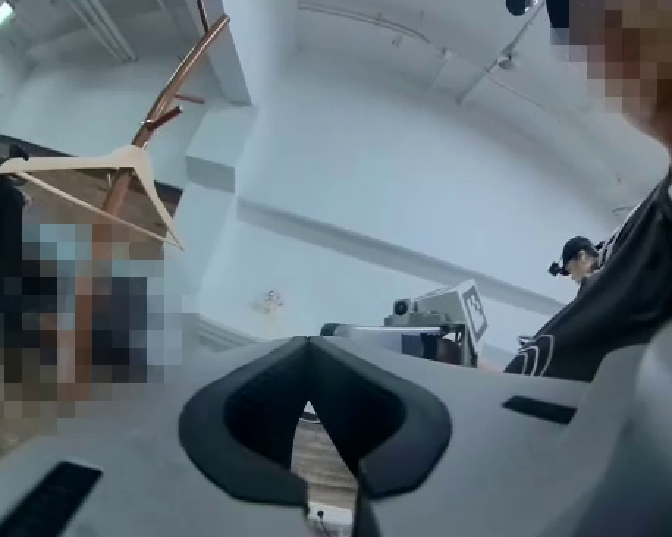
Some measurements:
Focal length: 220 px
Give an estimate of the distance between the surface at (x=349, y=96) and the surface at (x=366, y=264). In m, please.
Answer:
1.38 metres
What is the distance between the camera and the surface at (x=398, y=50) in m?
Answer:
1.31 metres
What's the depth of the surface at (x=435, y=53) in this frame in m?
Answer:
1.25 metres
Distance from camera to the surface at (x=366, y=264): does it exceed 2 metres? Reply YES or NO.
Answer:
NO
